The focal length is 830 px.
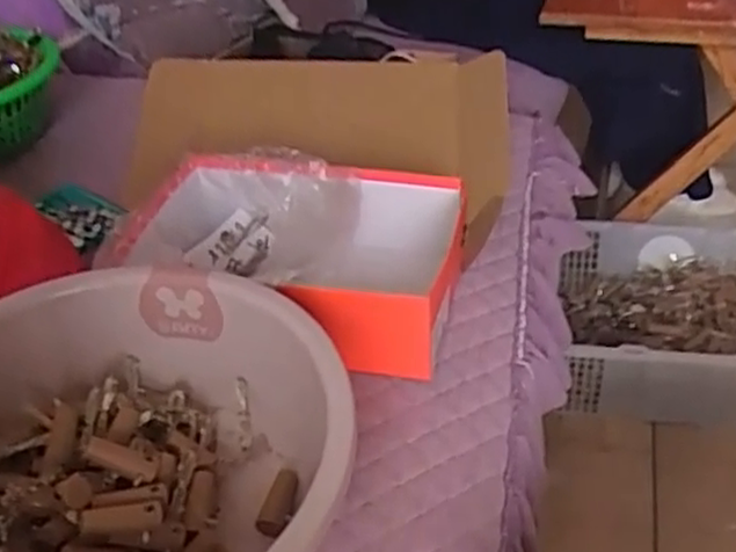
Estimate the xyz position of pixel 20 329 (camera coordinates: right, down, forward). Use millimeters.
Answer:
(-277, 43, 682)

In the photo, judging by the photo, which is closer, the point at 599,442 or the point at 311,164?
the point at 311,164

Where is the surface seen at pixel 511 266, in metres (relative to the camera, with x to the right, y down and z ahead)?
(0.156, -0.011, 0.892)

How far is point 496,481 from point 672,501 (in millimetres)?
555

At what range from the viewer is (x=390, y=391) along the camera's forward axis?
2.431 feet

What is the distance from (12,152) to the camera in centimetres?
105.7

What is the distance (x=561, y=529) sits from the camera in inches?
43.57

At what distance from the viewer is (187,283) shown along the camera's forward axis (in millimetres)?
677

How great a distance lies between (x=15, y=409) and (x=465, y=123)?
633 millimetres

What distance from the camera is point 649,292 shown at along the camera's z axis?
51.42 inches

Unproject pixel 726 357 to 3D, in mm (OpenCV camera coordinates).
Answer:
(493, 113, 1119)

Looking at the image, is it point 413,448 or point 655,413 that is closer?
point 413,448

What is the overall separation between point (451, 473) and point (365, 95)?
550mm

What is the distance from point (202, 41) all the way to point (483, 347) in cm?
75.0

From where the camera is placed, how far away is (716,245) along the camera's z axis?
1334mm

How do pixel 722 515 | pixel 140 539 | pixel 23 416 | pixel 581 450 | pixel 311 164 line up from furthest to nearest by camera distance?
pixel 581 450
pixel 722 515
pixel 311 164
pixel 23 416
pixel 140 539

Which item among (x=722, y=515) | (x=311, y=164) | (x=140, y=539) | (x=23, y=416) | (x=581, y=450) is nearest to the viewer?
(x=140, y=539)

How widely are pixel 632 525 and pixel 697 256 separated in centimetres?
48.4

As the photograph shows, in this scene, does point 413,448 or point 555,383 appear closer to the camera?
point 413,448

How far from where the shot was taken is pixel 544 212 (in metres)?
0.967

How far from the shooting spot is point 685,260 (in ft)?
4.459

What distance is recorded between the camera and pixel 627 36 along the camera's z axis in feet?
3.898

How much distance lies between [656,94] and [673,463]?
1.864 ft
